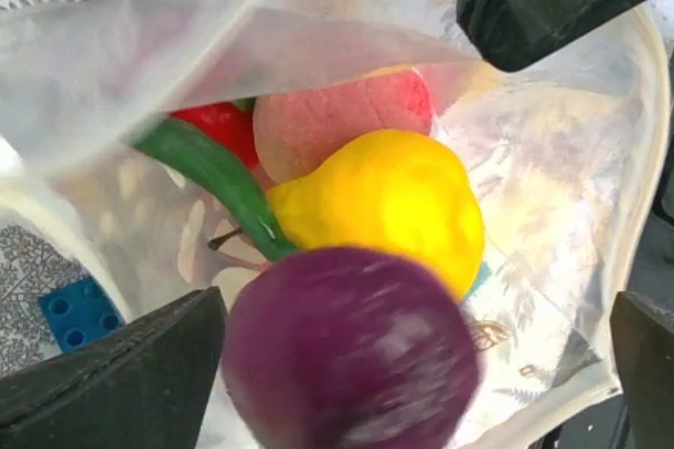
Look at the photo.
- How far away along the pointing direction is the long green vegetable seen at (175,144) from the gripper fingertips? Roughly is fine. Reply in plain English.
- Close to 10 cm.
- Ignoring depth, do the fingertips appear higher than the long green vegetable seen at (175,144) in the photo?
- No.
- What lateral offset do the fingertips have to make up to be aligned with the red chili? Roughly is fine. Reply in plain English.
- That's 8 cm left.
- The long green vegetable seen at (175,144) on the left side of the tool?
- Yes.
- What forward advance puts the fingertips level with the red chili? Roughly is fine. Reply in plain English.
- 13 cm along the approach axis.
